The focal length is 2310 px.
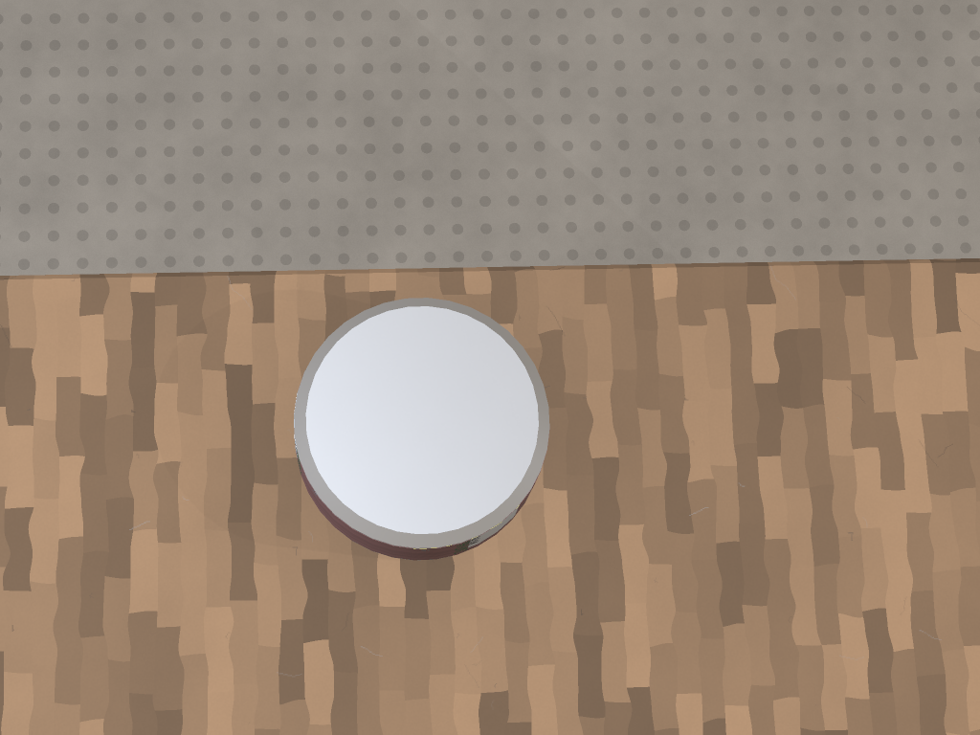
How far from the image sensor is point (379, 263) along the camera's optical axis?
166.4cm

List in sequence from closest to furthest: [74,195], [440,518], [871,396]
[440,518] < [871,396] < [74,195]

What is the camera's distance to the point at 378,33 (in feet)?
5.591

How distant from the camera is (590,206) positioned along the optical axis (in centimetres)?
168.4

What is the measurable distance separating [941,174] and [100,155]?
615 millimetres

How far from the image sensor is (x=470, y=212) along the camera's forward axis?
5.502 ft

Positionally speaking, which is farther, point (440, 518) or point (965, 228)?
point (965, 228)

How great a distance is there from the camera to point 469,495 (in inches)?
29.87

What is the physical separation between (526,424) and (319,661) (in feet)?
0.351

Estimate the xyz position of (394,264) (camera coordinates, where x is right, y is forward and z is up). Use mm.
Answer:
(-69, 1665, 74)

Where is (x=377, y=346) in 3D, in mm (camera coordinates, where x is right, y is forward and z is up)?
(-37, 768, 7)

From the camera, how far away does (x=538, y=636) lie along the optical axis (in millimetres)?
785

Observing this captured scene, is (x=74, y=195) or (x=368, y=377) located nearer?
(x=368, y=377)

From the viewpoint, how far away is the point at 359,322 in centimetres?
77.0

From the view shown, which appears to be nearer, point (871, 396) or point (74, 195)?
point (871, 396)

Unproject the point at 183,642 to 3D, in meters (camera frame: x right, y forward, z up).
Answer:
(-0.103, 0.777, -0.092)

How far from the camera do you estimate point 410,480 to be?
75.8cm

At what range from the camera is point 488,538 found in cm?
78.3

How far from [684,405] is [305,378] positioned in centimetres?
13.5

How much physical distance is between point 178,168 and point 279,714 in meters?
0.947

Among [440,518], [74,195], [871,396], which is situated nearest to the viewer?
[440,518]

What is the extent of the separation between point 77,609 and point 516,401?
16.3 centimetres

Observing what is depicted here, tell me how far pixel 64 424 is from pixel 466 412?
0.460ft
